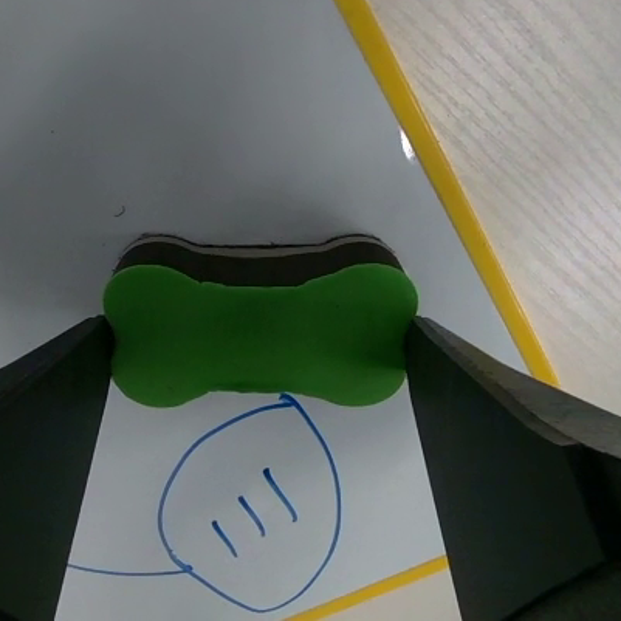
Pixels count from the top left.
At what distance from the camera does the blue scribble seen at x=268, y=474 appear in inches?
7.4
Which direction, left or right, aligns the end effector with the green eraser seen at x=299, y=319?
right
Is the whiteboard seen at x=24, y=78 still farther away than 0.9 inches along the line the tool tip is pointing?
Yes.
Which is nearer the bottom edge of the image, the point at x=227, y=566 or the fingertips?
The point at x=227, y=566.
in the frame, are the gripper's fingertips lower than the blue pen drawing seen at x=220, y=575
No.
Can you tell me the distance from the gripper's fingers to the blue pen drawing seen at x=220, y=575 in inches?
4.4
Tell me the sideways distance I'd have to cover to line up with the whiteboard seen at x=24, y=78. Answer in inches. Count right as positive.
-2.0
